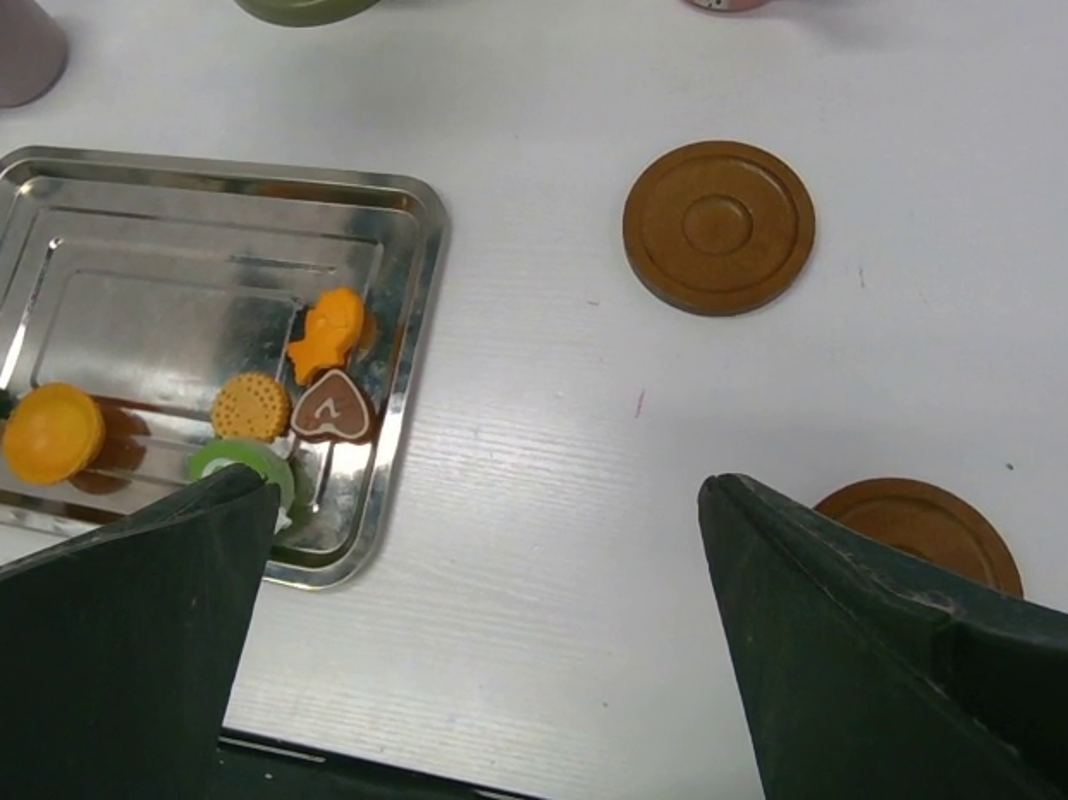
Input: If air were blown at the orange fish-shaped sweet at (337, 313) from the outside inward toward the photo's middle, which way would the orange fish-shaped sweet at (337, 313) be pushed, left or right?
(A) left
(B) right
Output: B
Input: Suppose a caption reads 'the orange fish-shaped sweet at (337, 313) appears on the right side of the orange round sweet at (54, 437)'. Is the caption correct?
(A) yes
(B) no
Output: A
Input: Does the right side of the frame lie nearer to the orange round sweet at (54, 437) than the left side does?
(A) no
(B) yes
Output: A
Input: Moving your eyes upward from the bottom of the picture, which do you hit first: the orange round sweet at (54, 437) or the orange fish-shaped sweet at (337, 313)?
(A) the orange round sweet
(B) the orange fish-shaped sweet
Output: A
